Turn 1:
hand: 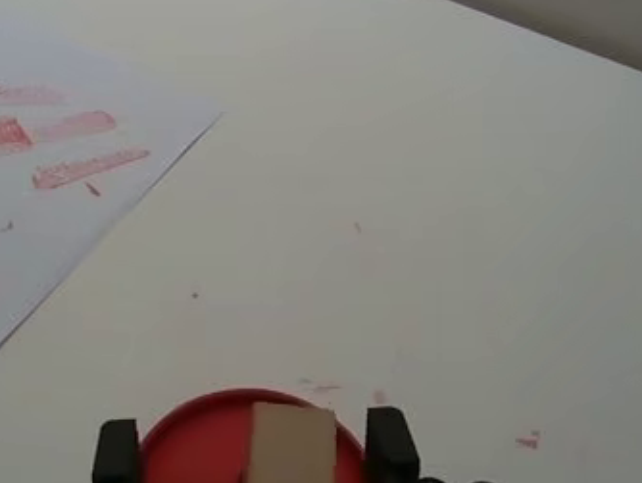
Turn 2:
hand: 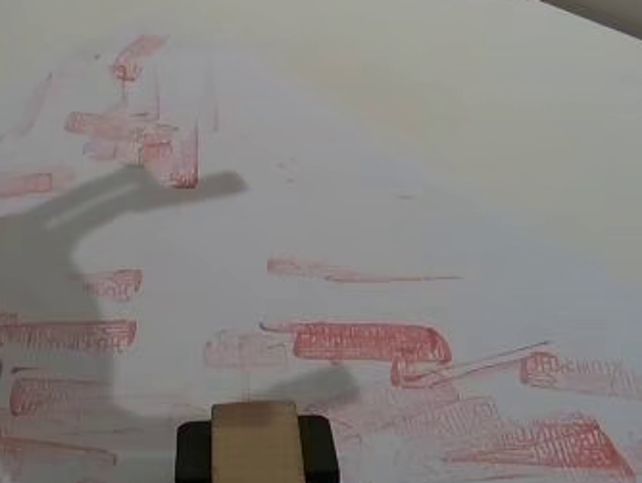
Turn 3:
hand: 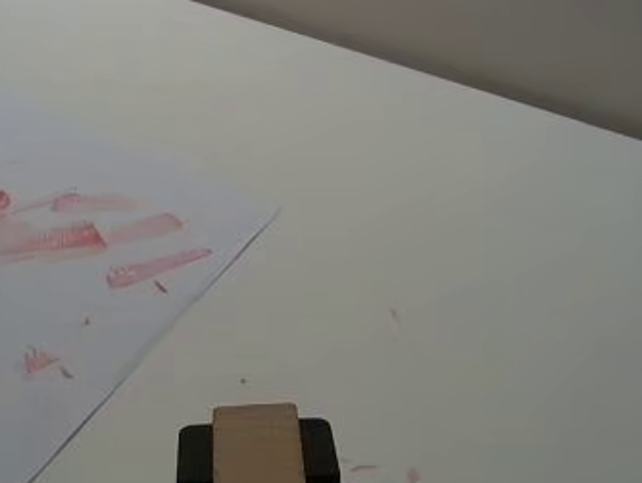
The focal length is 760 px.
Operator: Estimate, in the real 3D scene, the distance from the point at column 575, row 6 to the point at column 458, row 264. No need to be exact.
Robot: 0.16 m
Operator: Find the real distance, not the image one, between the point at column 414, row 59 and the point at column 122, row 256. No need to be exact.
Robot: ~0.22 m
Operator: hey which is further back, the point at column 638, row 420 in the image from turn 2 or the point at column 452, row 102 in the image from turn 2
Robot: The point at column 452, row 102 in the image from turn 2 sits farther back.
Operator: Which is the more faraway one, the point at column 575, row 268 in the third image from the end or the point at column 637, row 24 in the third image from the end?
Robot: The point at column 637, row 24 in the third image from the end is the farther one.
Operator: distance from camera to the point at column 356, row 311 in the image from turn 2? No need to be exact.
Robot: Close to 0.23 m.
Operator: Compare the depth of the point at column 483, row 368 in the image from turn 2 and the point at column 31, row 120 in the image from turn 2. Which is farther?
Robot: The point at column 31, row 120 in the image from turn 2, it's more distant.
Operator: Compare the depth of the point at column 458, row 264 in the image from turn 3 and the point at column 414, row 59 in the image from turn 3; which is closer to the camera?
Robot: The point at column 458, row 264 in the image from turn 3 is closest.
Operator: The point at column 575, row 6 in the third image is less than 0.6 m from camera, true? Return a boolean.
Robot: true
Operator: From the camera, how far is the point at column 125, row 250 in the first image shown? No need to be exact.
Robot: 0.24 m or so.
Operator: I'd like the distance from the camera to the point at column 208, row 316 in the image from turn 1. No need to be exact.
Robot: 0.23 m.
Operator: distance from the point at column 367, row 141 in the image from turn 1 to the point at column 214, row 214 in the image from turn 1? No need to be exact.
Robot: Estimated: 0.08 m.
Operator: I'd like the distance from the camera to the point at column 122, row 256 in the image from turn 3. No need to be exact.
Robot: I'd estimate 0.30 m.
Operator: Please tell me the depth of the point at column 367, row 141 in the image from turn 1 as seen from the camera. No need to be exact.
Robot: Roughly 0.31 m.
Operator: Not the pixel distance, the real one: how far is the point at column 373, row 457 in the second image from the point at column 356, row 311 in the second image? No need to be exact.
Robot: Approximately 0.05 m.
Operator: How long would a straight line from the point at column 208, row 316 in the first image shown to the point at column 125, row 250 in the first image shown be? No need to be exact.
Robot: It's about 0.04 m.
